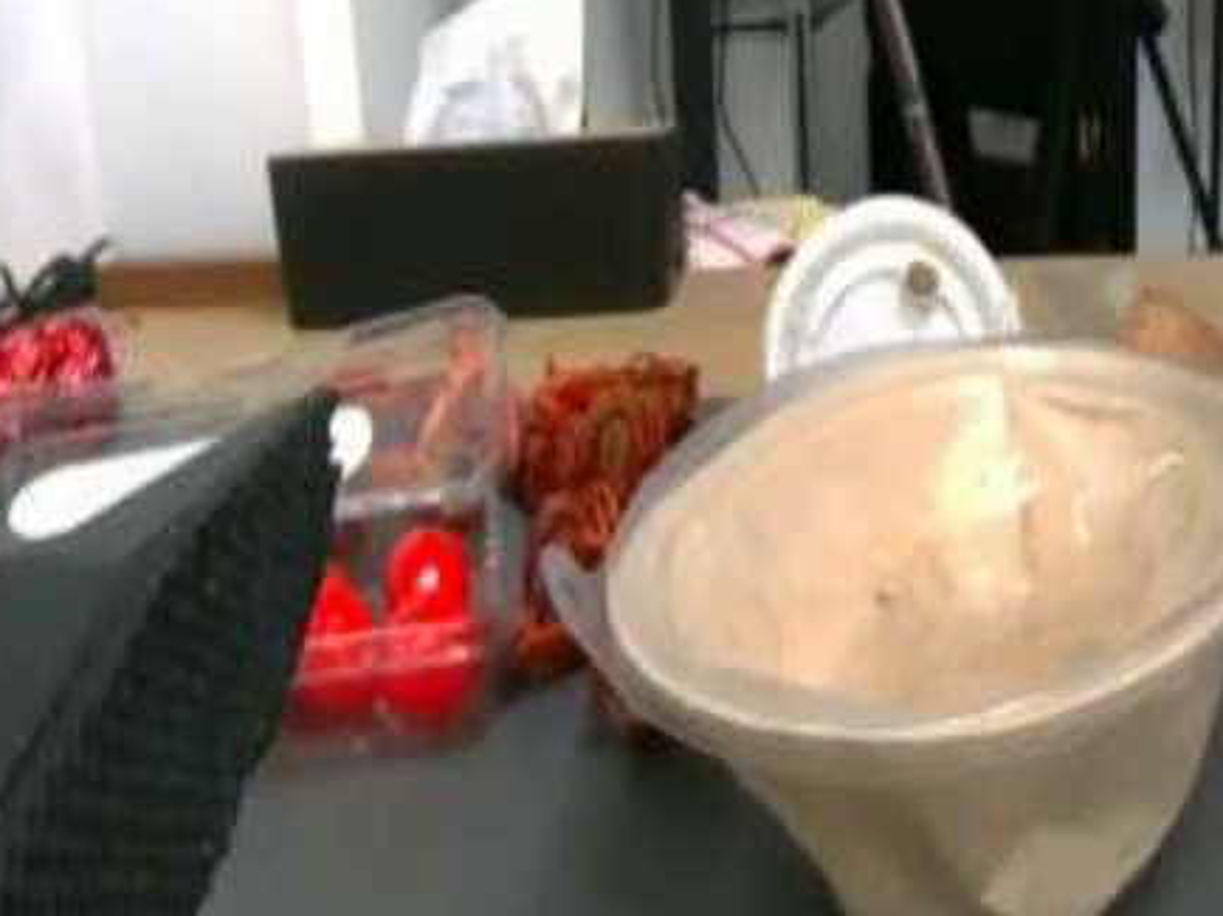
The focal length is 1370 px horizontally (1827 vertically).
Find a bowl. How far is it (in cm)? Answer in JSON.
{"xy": [962, 615], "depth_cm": 36.6}
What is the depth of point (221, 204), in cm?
87.9
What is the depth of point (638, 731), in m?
0.378
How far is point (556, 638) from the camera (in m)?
0.405
